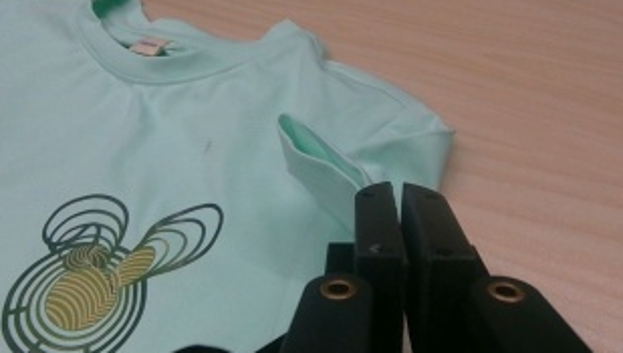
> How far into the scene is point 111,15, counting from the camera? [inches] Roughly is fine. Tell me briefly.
The z-distance from the camera to point 111,15 is 10in.
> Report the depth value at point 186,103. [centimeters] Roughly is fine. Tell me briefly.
In camera coordinates, point 186,103 has a depth of 21cm.
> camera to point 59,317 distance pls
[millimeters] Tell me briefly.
Along the camera's viewing axis, point 59,317 is 152mm out.
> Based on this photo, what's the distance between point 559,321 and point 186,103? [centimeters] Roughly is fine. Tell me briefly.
The distance from point 559,321 to point 186,103 is 19cm.
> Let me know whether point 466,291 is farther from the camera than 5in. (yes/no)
No
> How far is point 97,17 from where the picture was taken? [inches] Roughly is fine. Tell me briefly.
Relative to the camera, point 97,17 sits at a depth of 10in.
